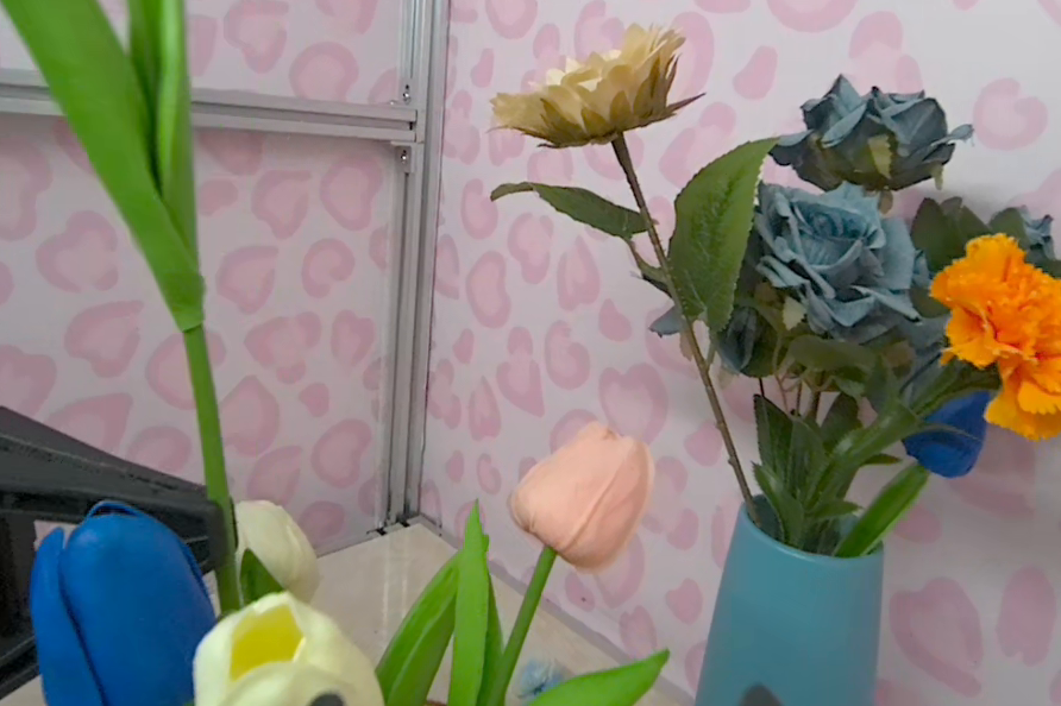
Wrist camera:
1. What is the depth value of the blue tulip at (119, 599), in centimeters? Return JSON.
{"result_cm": 15.7}
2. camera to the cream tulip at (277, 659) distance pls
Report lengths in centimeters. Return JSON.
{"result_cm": 12.7}
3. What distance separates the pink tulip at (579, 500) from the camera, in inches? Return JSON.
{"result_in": 9.3}
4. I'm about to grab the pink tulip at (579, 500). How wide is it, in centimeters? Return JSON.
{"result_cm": 3.3}
